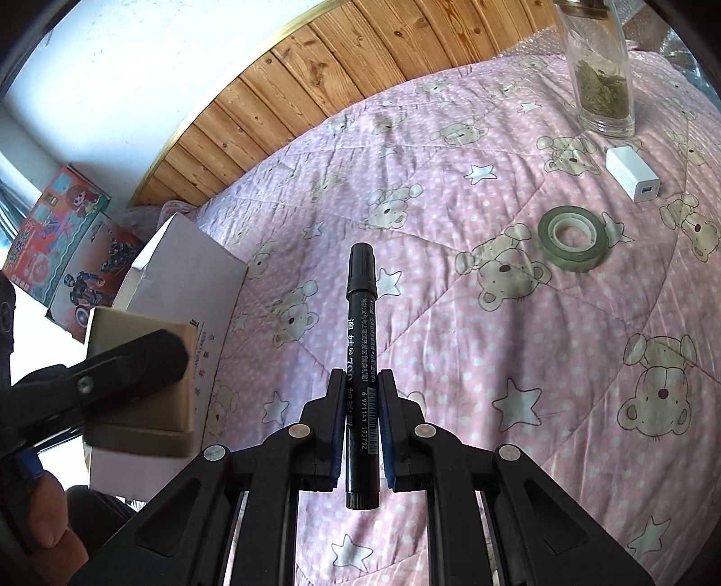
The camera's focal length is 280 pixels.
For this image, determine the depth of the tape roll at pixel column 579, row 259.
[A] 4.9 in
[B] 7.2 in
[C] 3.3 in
A
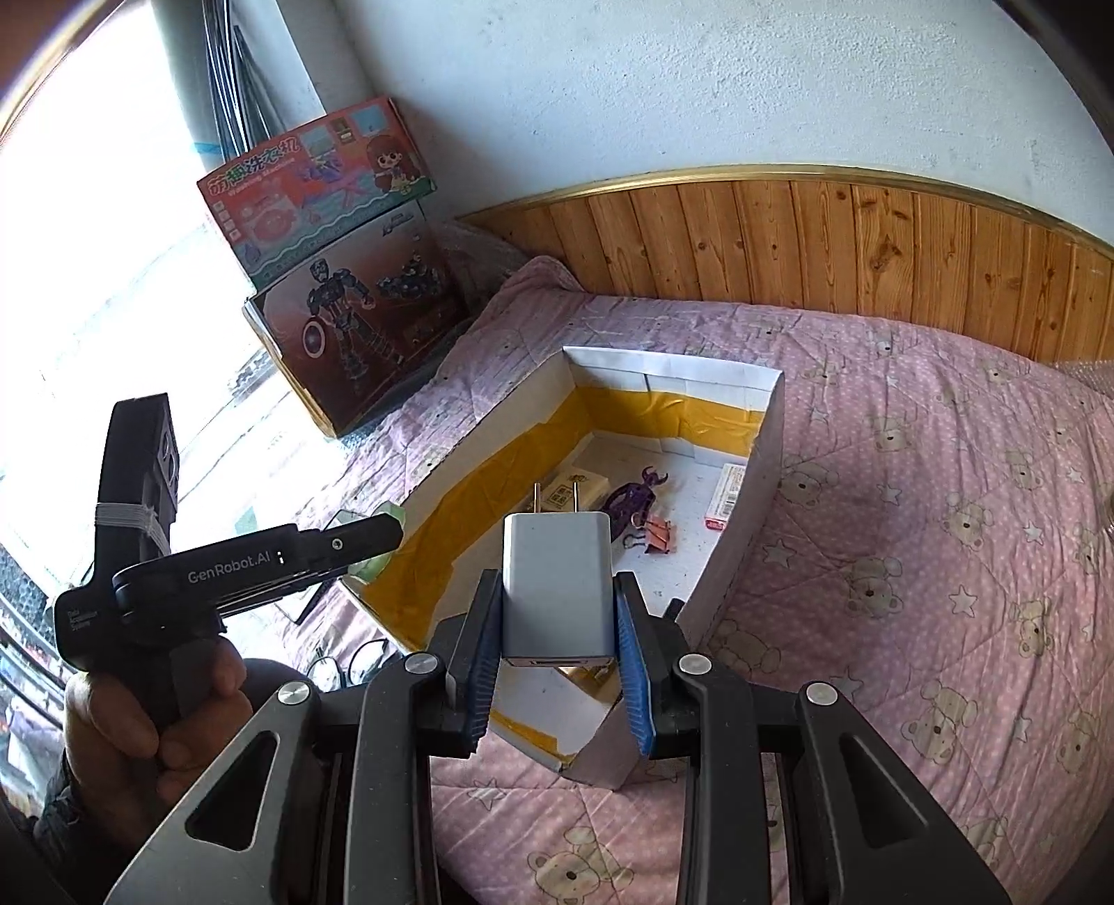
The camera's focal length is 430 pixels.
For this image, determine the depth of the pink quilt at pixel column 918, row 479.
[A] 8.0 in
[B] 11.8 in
B
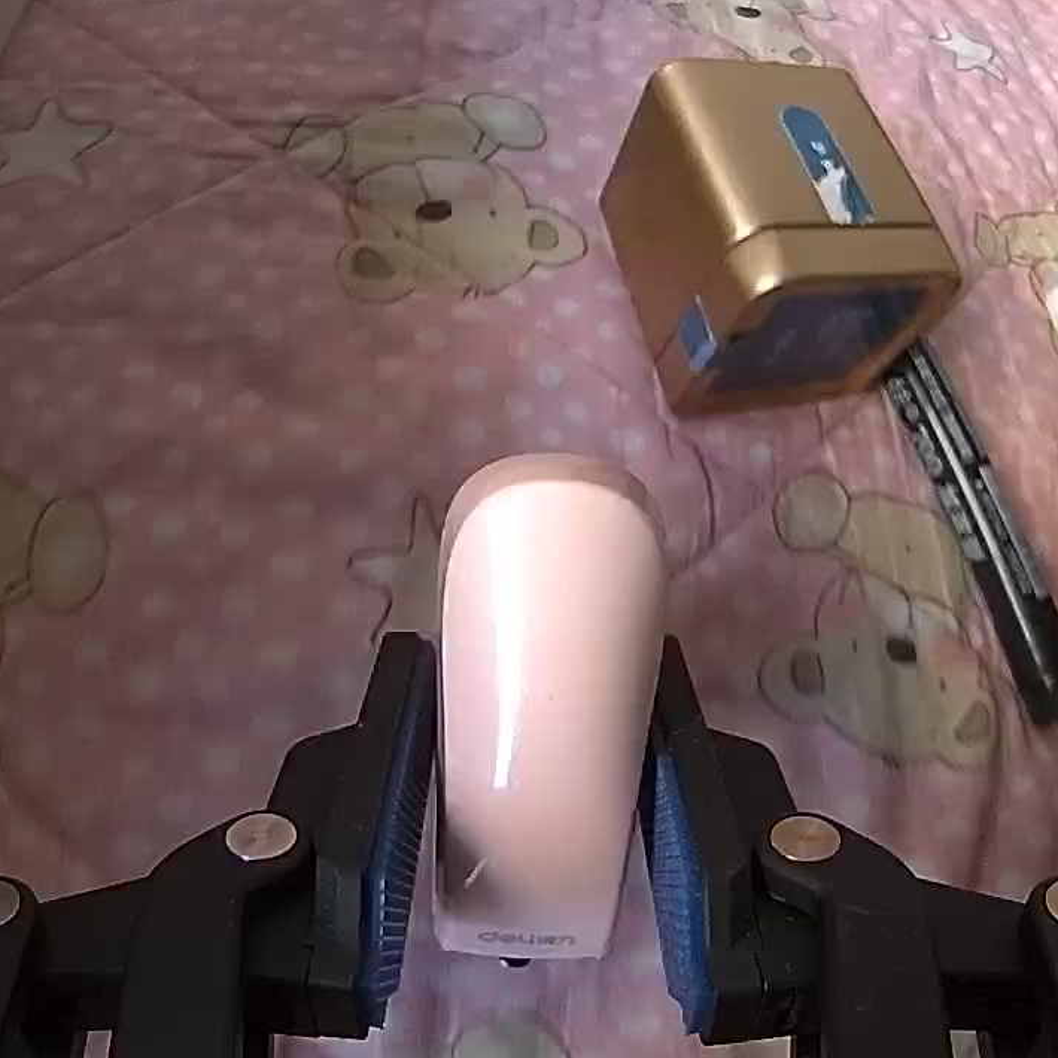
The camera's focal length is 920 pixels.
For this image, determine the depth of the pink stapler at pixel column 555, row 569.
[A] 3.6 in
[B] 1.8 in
A
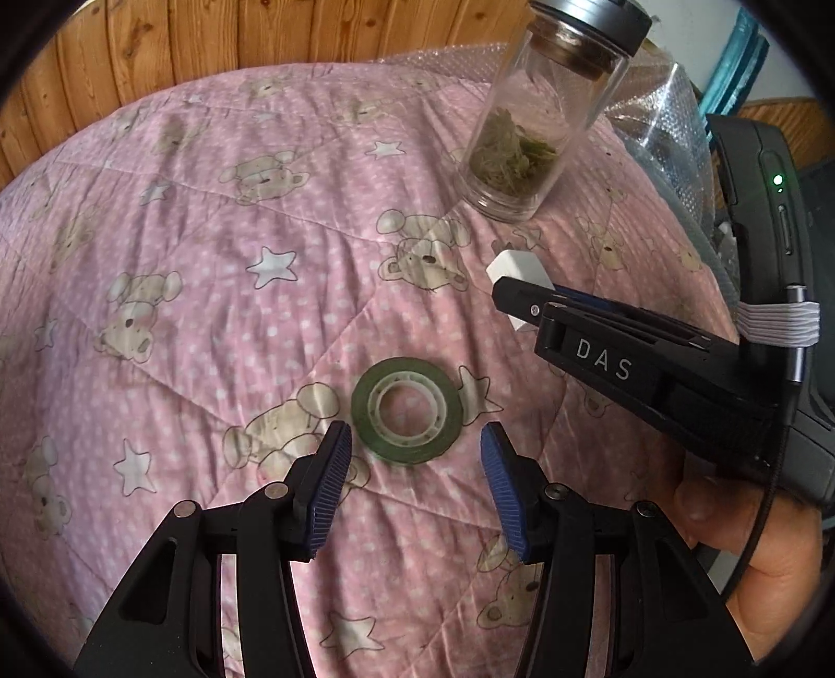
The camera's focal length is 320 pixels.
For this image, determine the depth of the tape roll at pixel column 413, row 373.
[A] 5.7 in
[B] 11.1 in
A
